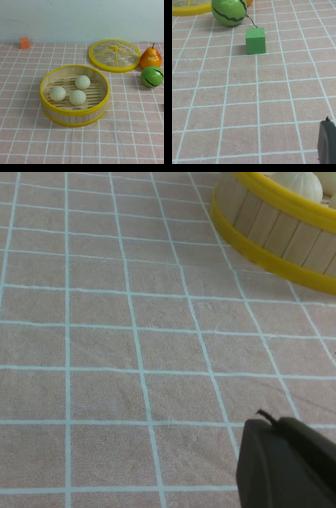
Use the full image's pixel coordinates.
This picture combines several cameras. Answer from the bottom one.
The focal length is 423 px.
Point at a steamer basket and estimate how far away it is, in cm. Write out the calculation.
Pixel: (300, 240)
Edges: (293, 282), (323, 205)
Apparent size = sqrt((323 - 293)^2 + (282 - 205)^2) = 83 px
True size: about 6.6 cm
Distance = focal length * true size / apparent size = 423 * 6.6 / 83 = 33.6 cm
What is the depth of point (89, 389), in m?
0.260
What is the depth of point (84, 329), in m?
0.295
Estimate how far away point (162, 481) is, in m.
0.225
